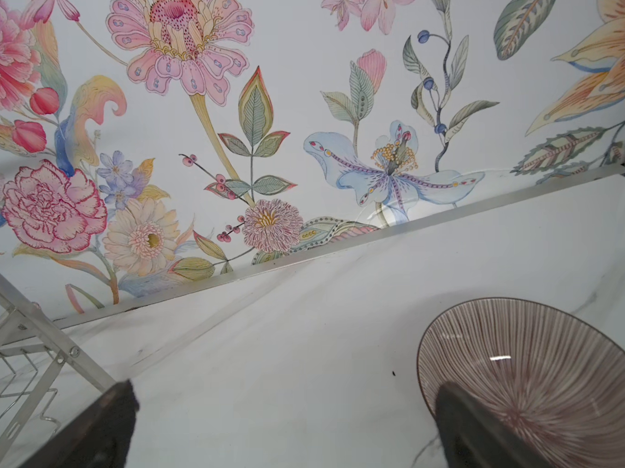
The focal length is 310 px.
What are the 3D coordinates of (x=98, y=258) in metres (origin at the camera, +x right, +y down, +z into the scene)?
(-0.335, 0.036, 0.451)

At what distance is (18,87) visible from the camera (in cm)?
31.8

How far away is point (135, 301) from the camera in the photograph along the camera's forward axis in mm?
486

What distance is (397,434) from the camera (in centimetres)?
24.7

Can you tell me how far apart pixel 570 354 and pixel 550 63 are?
11.95 inches

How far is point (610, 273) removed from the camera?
30.2 centimetres

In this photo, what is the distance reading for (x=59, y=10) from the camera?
11.26 inches

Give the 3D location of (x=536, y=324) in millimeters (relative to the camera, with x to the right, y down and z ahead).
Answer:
(153, 59, 234)

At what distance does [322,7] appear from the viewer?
316mm

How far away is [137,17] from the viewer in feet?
0.983

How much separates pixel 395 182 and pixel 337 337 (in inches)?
8.71

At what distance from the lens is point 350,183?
434 mm

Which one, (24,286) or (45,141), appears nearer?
(45,141)

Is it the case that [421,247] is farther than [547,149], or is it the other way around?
[547,149]

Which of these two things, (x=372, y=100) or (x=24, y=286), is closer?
(x=372, y=100)

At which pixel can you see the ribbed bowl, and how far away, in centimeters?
[544, 392], 23.1 centimeters

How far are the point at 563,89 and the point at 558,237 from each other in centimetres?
16.9

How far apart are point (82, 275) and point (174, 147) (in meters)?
0.272
